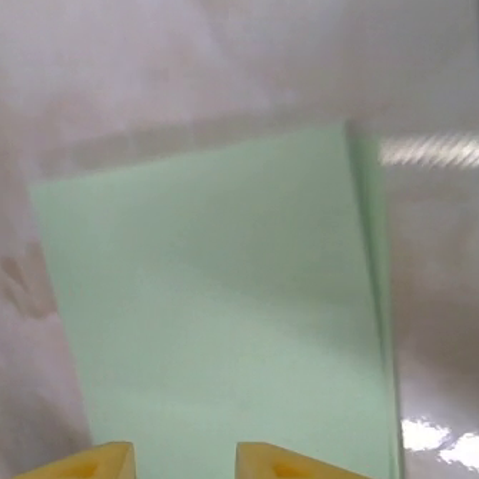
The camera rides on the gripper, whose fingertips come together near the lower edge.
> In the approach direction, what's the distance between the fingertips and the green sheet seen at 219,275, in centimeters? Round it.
About 5 centimeters, forward only.
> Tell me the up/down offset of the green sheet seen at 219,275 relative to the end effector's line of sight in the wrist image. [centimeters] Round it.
Should be 1 centimeter up.
